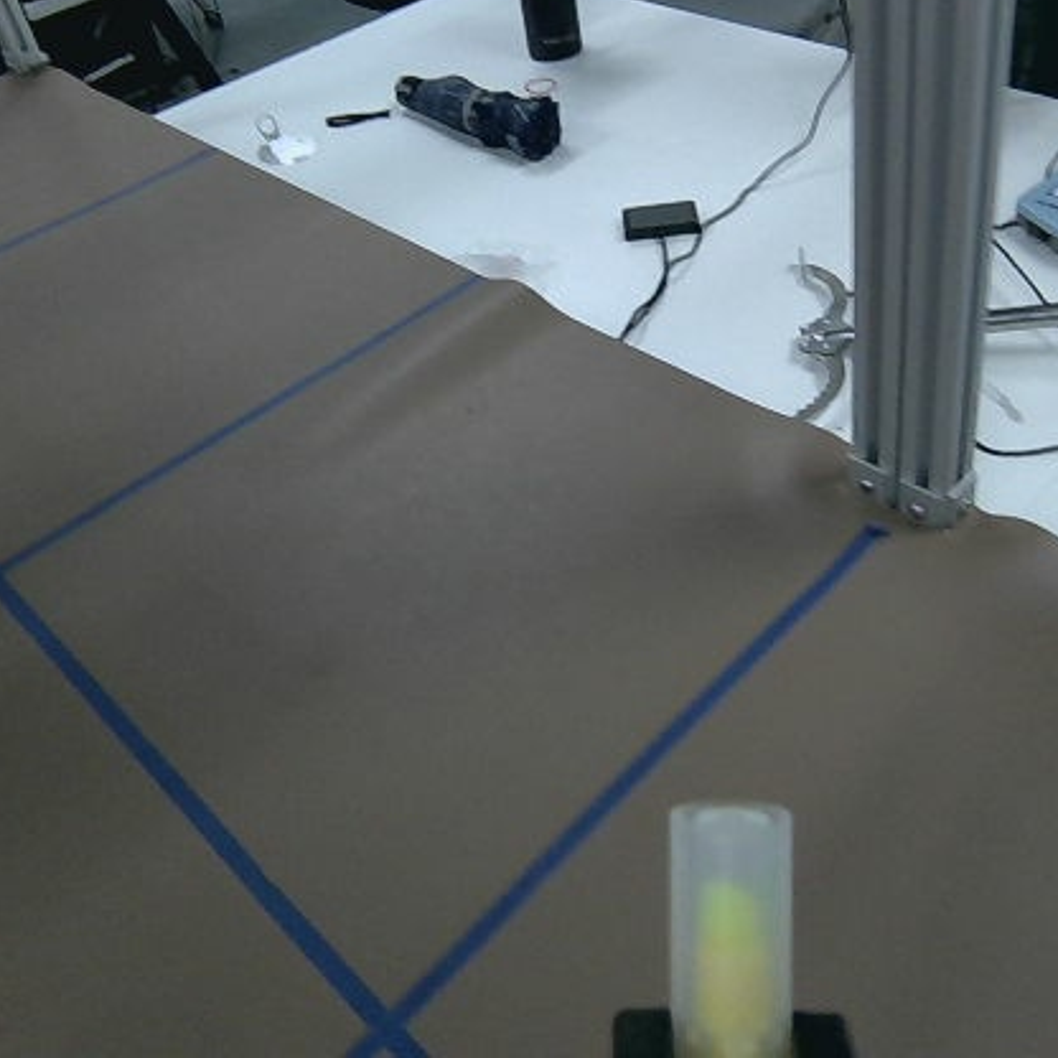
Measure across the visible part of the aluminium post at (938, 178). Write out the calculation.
Physical span ≈ 6.2 cm
Endpoints: (855, 172), (992, 183)
Apparent span = √((992 - 855)² + (183 - 172)²) = 137 px
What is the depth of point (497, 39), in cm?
155.4
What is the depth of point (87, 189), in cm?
110.8
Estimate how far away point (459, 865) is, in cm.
52.9
